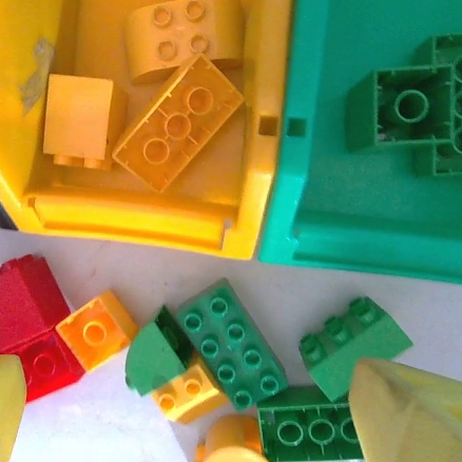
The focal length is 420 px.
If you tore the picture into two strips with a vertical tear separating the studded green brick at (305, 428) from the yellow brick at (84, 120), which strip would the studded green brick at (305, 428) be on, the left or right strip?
right
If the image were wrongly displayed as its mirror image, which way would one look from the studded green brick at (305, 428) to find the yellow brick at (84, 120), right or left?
right
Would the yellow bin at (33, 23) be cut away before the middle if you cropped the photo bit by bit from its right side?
no
